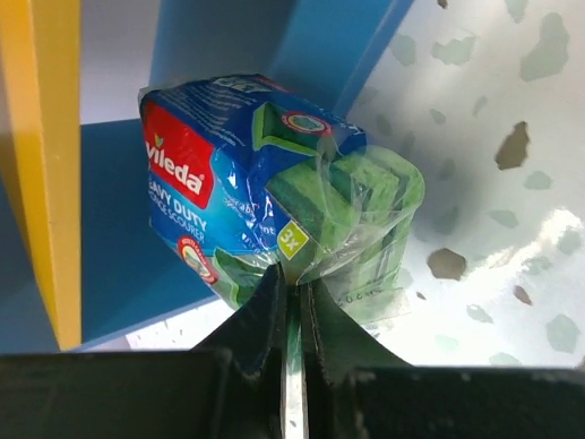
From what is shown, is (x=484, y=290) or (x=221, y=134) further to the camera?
(x=484, y=290)

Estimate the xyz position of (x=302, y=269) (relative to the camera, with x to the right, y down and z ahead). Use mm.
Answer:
(3, 16, 137)

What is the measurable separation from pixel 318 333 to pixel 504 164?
0.12 metres

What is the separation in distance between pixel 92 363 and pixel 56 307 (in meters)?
0.24

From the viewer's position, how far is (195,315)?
485 millimetres

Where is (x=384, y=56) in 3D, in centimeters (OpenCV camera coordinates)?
(4.2, -7.5, 20.4)

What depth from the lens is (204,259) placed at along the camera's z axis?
176 millimetres

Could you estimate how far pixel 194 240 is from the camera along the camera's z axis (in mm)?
177

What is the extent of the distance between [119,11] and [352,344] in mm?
374

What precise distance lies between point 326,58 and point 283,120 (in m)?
0.08

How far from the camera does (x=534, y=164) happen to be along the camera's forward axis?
161 millimetres

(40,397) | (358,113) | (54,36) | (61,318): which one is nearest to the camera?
(40,397)

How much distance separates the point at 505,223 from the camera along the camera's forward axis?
176 millimetres

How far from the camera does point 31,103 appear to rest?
0.472ft

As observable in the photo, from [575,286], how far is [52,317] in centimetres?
28.4

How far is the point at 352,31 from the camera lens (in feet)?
0.66

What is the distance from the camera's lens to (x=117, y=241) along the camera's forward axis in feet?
1.15

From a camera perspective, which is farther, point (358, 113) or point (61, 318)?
point (61, 318)

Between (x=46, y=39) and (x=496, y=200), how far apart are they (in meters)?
0.16

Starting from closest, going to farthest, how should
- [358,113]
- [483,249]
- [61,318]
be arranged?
1. [483,249]
2. [358,113]
3. [61,318]

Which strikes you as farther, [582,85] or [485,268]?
[485,268]

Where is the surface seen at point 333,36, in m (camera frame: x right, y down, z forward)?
(0.019, -0.087, 0.212)

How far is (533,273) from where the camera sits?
17.1 cm
